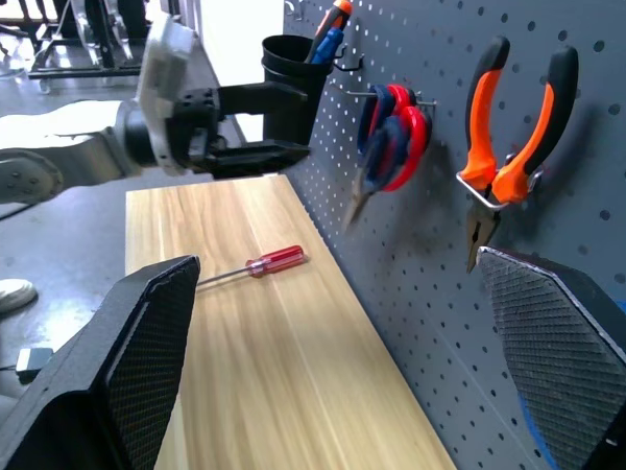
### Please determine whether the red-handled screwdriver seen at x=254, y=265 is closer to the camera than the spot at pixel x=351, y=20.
Nope.

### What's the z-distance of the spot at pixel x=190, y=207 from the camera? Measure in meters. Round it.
0.68 m.

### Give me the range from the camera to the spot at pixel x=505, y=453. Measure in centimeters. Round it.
33 cm.

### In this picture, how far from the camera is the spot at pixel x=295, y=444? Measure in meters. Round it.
0.38 m.

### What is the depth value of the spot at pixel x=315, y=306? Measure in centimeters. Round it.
52 cm.

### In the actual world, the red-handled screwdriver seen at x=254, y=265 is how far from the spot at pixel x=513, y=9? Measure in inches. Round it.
16 in.

